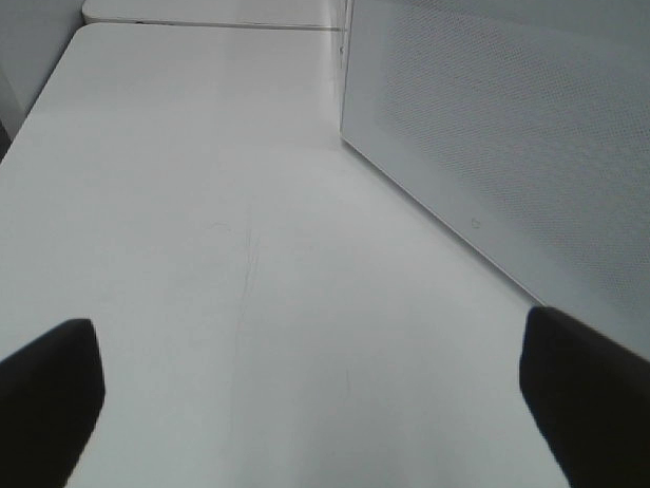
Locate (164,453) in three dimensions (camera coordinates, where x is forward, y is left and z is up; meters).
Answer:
(0.339, 0.103, -0.133)

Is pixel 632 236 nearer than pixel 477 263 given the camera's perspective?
Yes

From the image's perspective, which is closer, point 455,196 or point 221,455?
point 221,455

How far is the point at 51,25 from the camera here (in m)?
0.624

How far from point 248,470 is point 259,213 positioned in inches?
8.64

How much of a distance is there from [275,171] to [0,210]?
9.85 inches

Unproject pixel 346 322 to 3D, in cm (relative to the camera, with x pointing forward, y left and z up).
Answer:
(40.4, -1.7, -6.1)

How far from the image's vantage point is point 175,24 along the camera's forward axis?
68.7 cm

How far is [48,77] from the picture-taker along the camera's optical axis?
61.7cm

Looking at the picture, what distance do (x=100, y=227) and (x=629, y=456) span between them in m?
0.448

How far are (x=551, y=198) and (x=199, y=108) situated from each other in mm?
381

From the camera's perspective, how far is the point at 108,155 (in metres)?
0.518

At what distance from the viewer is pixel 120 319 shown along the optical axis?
15.76 inches

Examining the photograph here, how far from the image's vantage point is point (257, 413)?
358mm

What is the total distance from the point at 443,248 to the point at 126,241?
0.274 metres

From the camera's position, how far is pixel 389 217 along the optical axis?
477mm

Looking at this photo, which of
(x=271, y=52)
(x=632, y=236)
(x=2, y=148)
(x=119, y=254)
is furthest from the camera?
(x=271, y=52)

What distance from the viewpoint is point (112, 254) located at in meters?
0.440

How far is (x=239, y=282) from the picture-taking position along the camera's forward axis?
42.5 cm

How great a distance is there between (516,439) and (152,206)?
0.349 m

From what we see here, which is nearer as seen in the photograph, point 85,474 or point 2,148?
point 85,474

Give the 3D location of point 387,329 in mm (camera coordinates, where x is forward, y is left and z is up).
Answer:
(402, -48, -65)

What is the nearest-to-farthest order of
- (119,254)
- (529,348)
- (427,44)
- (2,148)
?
(529,348), (427,44), (119,254), (2,148)
